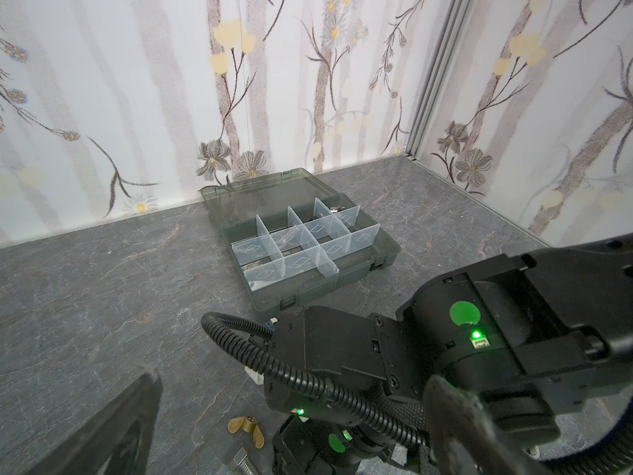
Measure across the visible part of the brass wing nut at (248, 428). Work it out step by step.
Actual size ≈ 4.5 cm
Opposite edges: (232, 419), (264, 438)
Size in pixels = √((264 − 232)² + (438 − 419)²) = 37 px
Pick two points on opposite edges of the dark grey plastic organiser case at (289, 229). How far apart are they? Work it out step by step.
Actual size ≈ 30.1 cm
Opposite edges: (231, 256), (353, 201)
Size in pixels = √((353 − 231)² + (256 − 201)²) = 134 px
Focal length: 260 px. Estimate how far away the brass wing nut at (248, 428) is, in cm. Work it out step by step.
Distance from the camera = focal length × actual size ÷ size in pixels = 260 × 4.5 ÷ 37 = 31.6 cm
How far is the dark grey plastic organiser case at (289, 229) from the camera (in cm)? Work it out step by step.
Distance from the camera = focal length × actual size ÷ size in pixels = 260 × 30.1 ÷ 134 = 58.4 cm
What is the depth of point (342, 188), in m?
0.73
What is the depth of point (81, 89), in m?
0.48
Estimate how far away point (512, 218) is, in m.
0.75
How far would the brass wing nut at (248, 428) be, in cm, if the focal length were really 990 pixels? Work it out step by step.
Distance from the camera = focal length × actual size ÷ size in pixels = 990 × 4.5 ÷ 37 = 120.4 cm
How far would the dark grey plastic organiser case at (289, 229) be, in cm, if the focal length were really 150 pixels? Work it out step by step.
Distance from the camera = focal length × actual size ÷ size in pixels = 150 × 30.1 ÷ 134 = 33.7 cm
